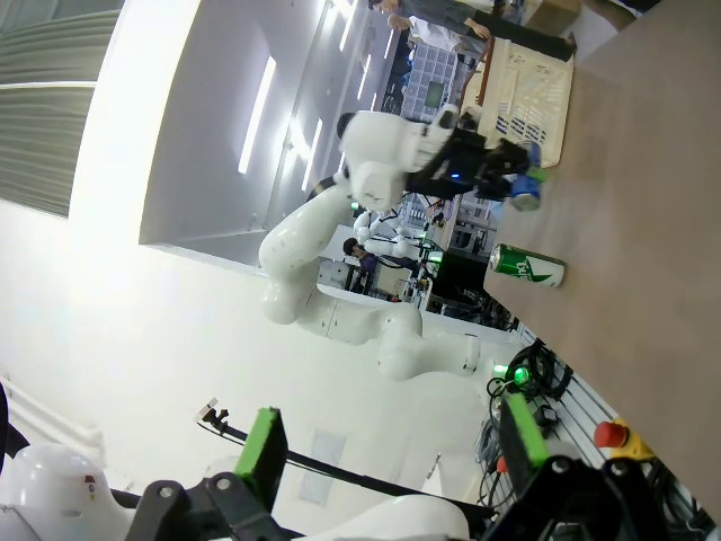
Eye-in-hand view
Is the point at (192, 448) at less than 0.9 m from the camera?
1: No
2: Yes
1
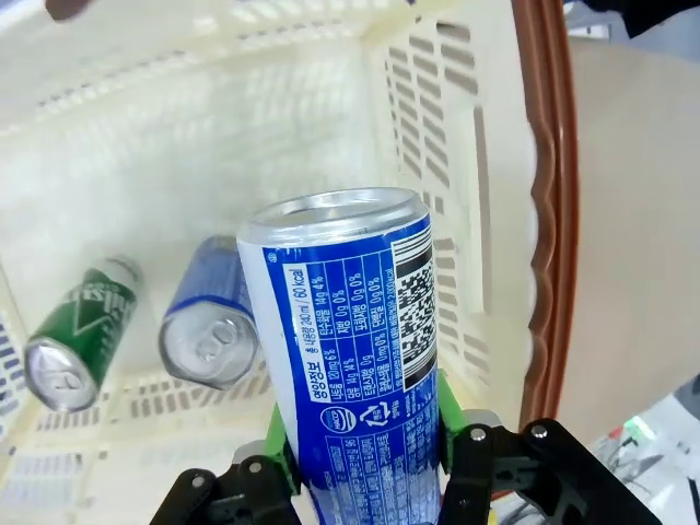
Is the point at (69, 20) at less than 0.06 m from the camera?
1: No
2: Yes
1
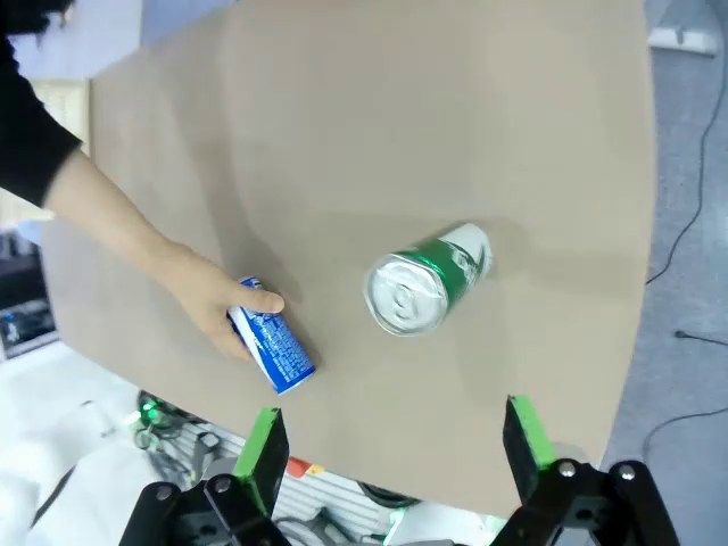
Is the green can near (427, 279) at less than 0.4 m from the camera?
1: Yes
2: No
1
